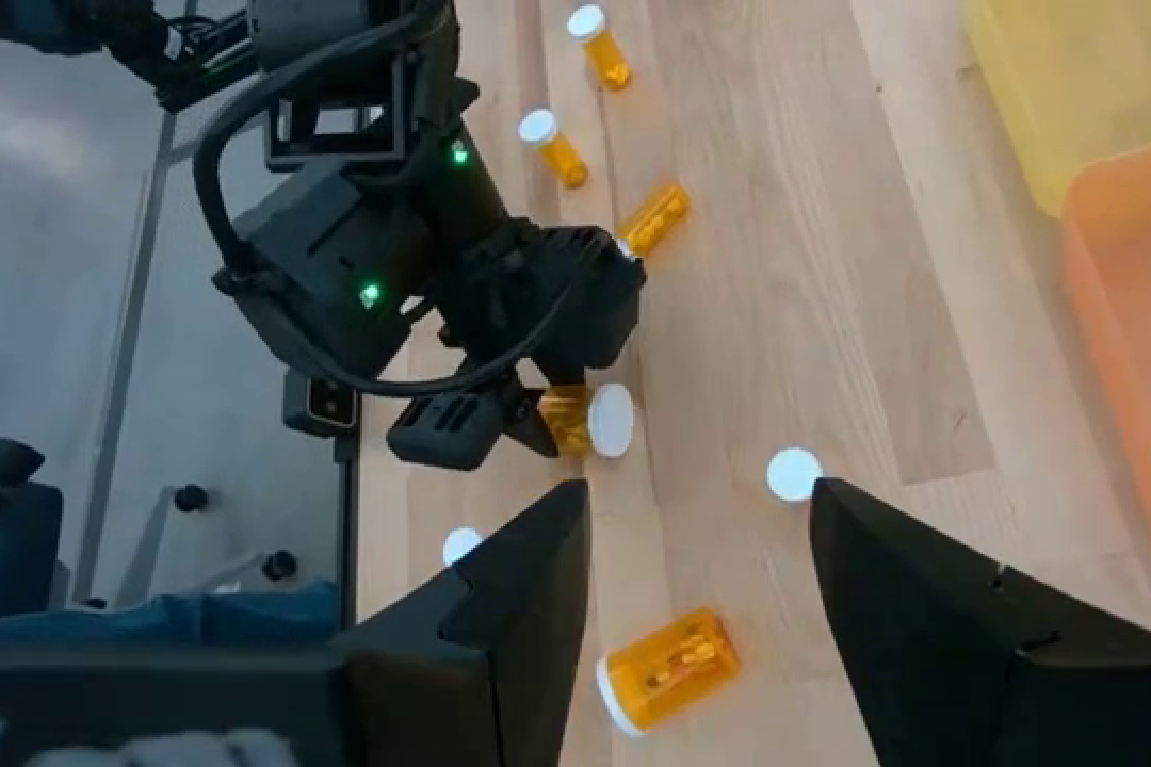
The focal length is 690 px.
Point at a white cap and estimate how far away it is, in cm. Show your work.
Pixel: (796, 469)
Opposite edges: (768, 475), (821, 475)
Size in the image = 821 - 768 = 53 px
Real size ≈ 2.5 cm
Distance = focal length · real size / size in the image = 690 · 2.5 / 53 = 32.5 cm
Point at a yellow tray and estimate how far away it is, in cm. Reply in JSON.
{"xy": [1113, 73], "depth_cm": 39.1}
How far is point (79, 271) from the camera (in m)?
2.28
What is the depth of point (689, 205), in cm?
47.4
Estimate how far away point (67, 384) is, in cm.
211.4
